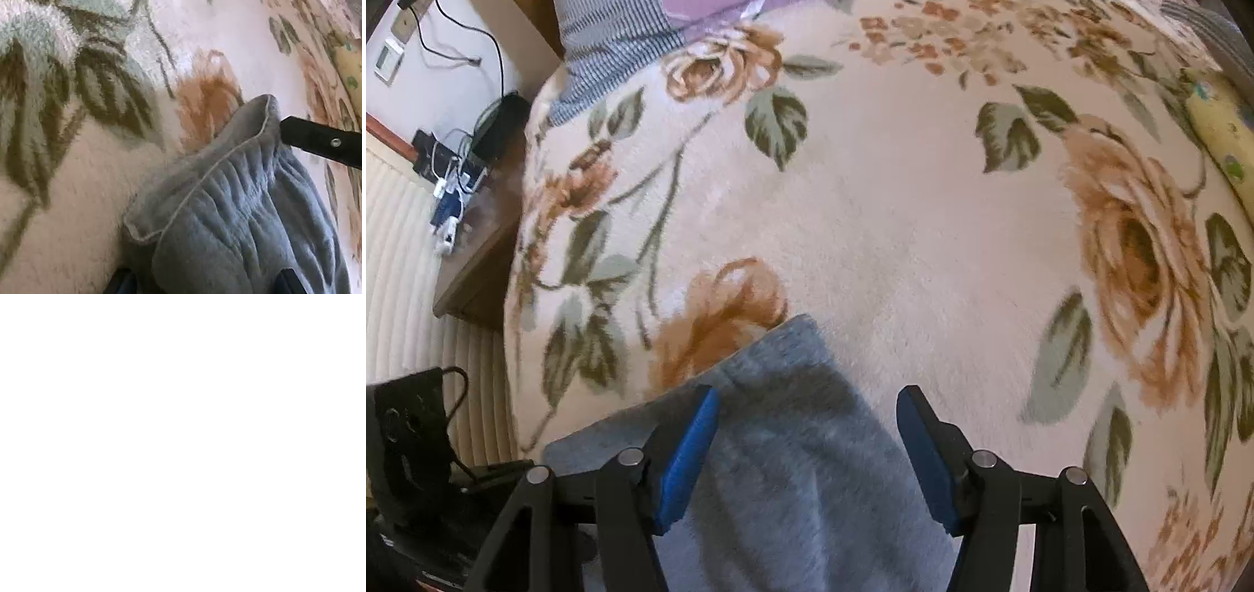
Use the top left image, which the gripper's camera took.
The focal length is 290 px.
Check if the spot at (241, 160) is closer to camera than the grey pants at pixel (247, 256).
No.

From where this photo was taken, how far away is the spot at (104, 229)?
Maybe 10.3cm.

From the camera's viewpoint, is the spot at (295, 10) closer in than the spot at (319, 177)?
No.

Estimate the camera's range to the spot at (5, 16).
Somewhere near 9.6cm.

